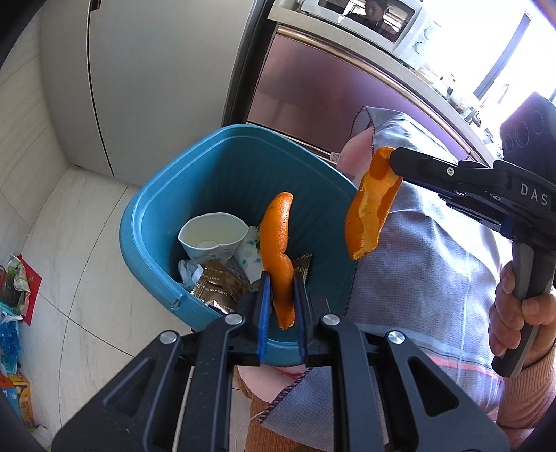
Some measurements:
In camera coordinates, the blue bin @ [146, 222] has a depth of 0.154 meters.
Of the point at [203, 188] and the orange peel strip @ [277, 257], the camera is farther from the point at [203, 188].
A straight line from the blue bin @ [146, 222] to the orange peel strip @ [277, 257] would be 0.117 meters long.
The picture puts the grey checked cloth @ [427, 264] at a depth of 0.131 meters.
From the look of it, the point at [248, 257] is 0.301 meters from the camera.
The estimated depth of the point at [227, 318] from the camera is 0.078 meters.
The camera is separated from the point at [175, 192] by 0.191 meters.
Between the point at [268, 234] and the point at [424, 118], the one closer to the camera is the point at [268, 234].
